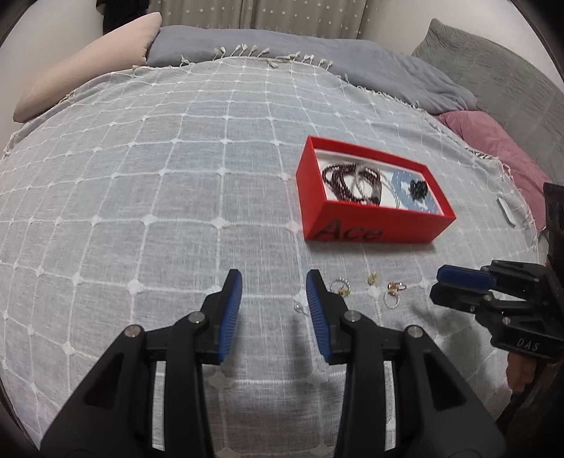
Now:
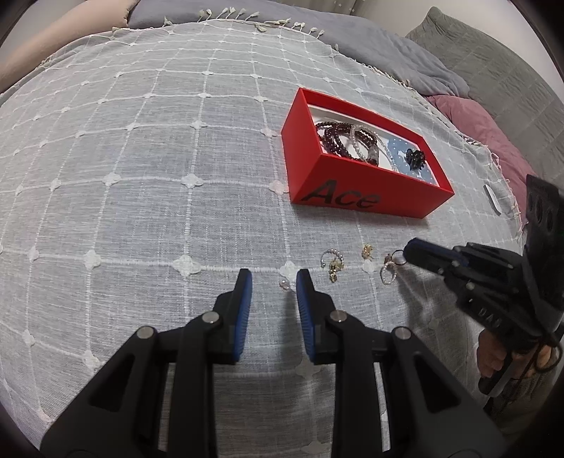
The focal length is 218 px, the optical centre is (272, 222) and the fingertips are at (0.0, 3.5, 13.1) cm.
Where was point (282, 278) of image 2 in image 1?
[296, 303]
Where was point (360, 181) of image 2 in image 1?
[362, 220]
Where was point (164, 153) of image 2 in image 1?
[194, 198]
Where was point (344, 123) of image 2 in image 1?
[350, 163]
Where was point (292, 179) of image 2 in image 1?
[305, 219]
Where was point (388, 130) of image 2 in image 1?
[392, 164]
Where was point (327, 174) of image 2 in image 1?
[332, 216]
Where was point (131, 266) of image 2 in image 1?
[170, 293]
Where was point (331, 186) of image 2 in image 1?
[337, 225]
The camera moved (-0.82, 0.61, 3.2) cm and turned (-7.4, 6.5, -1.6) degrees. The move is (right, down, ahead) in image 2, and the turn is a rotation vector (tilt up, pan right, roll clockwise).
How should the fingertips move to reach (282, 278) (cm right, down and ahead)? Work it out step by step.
Same point in image 1: (296, 303)
Lens distortion: too large to triangulate
Estimated depth ≈ 14.5 cm
Right of the camera = (x - centre x) × depth / focal length = (282 - 272) × 14.5 / 218 = 0.7 cm
Down from the camera = (y - centre y) × depth / focal length = (278 - 222) × 14.5 / 218 = 3.7 cm
From the fingertips = (right, down, depth) - fingertips = (0.7, 3.7, 14.5) - (0.0, 3.5, 13.1) = (0.7, 0.2, 1.4) cm
Is that point where the fingertips would close? maybe
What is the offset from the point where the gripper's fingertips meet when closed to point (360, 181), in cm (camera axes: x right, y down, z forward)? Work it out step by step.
Same point in image 1: (362, 220)
Lens distortion: small
With the camera's turn undone = (362, 220) rotated by (7.4, -6.5, 1.6) degrees = (335, 194)
Shift in x = 335 - 360 = -25 px
Pixels from centre = 335 - 272 = 63 px
Depth = (focal length × move right - pixels from centre × move ahead) / shift = (218 × (-0.82) - 63 × 3.2) / (-25) = (-178.76 - 201.6) / (-25) = -380.36 / (-25) = 15.2 cm
Right of the camera ≈ 6.6 cm
Down from the camera ≈ -3.0 cm
From the fingertips = (right, down, depth) - fingertips = (6.6, -3.0, 15.2) - (0.0, 3.5, 13.1) = (6.6, -6.5, 2.1) cm
Is that point where the fingertips would close? no
